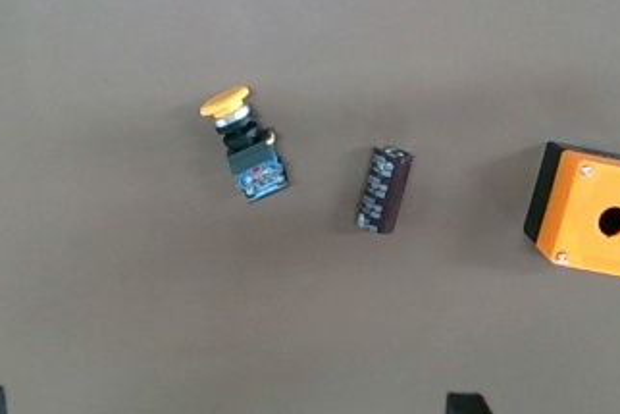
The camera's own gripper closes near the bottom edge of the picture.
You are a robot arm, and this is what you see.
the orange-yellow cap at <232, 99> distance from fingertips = 37.9 cm
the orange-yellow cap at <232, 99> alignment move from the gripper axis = 2.1 cm to the left, then 4.5 cm up
